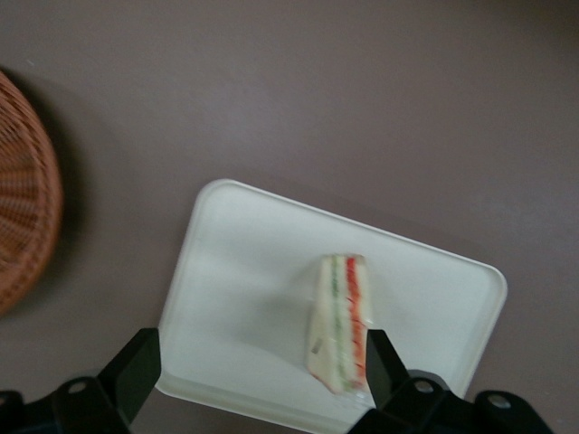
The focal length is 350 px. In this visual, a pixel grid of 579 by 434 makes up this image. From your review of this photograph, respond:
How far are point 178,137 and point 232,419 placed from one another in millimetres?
344

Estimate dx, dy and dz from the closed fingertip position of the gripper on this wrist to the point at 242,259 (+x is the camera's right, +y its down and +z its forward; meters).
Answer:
(-0.045, -0.009, 0.240)

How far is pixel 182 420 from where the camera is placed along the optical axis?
0.427 metres

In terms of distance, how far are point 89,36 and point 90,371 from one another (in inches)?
14.73

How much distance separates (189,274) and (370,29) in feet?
1.107

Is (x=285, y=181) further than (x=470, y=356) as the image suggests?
No

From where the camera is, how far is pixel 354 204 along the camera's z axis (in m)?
0.403

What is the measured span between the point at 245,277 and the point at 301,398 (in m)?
0.170

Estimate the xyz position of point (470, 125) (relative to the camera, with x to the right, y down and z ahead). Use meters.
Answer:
(0.204, -0.110, 0.398)

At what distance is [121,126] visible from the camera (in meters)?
0.377

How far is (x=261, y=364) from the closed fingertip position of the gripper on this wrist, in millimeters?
287

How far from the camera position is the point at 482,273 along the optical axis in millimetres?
423

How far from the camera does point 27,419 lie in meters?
0.097

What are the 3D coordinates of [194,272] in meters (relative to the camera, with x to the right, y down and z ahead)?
(-0.111, 0.058, 0.401)

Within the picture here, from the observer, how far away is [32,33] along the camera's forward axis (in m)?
0.360

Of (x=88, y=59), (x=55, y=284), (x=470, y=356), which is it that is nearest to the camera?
(x=88, y=59)

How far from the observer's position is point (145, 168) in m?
0.385

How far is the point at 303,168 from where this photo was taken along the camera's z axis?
395mm

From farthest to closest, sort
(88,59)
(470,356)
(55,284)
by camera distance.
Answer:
(470,356) > (55,284) > (88,59)

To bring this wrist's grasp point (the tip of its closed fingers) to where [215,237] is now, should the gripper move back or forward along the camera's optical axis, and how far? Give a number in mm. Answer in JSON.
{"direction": "forward", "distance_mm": 234}

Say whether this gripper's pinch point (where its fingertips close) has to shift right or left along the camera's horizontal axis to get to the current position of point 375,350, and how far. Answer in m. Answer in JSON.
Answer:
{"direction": "right", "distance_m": 0.043}

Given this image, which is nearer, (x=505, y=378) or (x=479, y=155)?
(x=479, y=155)

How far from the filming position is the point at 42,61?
0.364 metres

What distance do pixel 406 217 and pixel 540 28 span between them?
254mm

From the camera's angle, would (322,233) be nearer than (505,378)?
Yes

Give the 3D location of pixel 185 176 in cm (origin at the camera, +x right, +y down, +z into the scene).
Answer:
(-11.8, -5.0, 38.8)

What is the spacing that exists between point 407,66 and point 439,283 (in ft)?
0.832
